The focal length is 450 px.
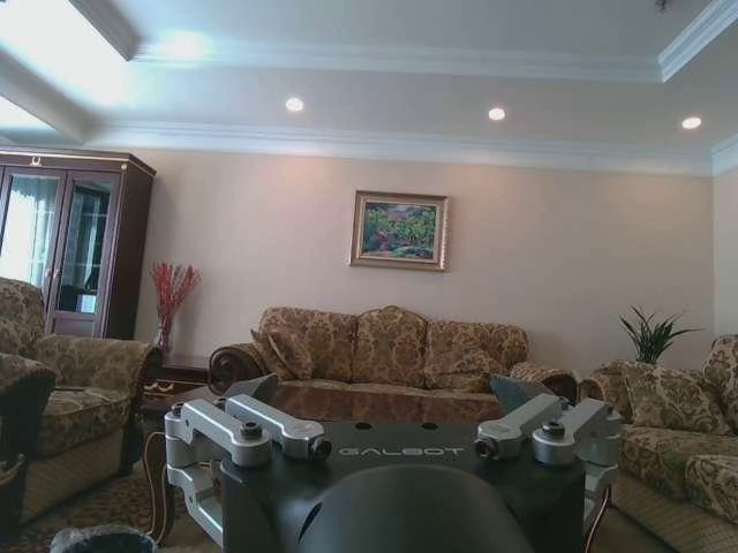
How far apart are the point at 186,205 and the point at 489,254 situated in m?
2.482

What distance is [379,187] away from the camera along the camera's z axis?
3.643 m

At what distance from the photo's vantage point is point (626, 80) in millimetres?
2670

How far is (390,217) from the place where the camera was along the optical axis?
360.2 centimetres

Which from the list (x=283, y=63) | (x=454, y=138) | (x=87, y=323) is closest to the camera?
(x=283, y=63)

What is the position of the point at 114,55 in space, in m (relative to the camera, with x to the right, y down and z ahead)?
(-1.563, -1.415, 2.819)

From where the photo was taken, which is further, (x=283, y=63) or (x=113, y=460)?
(x=283, y=63)

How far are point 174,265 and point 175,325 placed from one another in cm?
48.4

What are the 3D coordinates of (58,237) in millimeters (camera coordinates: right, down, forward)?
(-2243, -307, 3298)

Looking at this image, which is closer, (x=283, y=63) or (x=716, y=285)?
(x=283, y=63)

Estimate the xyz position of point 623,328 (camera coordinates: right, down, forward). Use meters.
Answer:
(1.994, 0.379, 3.418)

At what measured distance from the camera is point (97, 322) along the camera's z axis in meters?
3.223

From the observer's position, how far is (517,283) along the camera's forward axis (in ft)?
11.507

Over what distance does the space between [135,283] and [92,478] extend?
1.926 m

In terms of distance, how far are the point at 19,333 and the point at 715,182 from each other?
4676 millimetres

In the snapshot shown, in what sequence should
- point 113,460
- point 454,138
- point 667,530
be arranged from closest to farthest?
point 667,530, point 113,460, point 454,138

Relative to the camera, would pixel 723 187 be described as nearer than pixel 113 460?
No

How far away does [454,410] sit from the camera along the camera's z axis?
6.422 feet

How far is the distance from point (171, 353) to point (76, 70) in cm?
209.6

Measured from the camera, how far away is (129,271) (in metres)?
3.462

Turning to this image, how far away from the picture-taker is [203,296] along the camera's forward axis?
11.823ft

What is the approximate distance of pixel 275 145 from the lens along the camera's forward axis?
12.140ft

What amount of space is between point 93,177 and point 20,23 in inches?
40.88
